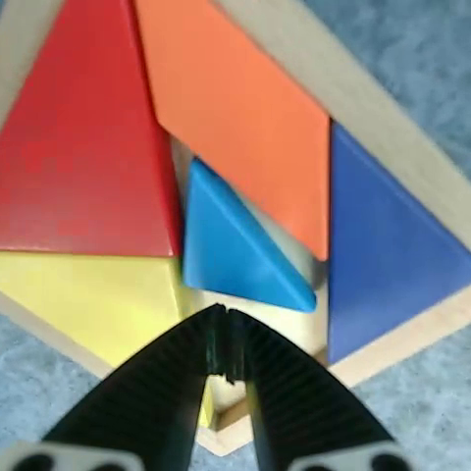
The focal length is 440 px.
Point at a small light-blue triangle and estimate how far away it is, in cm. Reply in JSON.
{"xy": [236, 255], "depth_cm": 10.8}
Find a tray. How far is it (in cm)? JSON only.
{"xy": [422, 172], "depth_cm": 9.1}
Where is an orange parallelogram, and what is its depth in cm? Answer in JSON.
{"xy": [236, 109], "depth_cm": 9.0}
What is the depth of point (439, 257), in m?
0.100
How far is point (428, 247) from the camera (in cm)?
9.9
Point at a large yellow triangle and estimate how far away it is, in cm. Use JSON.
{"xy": [99, 295], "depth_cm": 12.4}
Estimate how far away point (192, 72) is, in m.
0.087
